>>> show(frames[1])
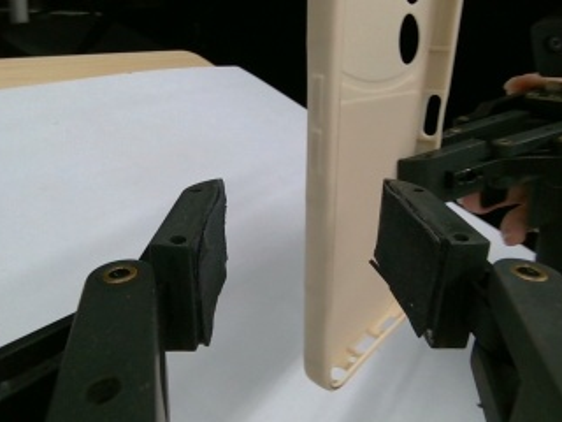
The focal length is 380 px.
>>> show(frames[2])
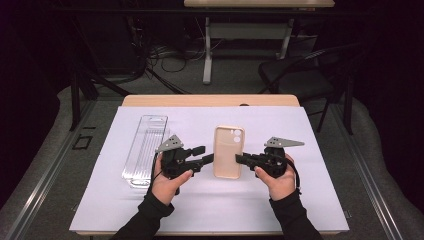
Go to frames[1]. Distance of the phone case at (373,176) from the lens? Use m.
0.149 m
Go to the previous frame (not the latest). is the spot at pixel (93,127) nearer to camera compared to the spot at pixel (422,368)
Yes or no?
no
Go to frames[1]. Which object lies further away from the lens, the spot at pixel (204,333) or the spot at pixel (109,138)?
the spot at pixel (109,138)
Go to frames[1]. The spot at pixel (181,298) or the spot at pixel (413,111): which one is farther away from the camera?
the spot at pixel (413,111)
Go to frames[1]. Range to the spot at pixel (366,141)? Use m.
0.139 m
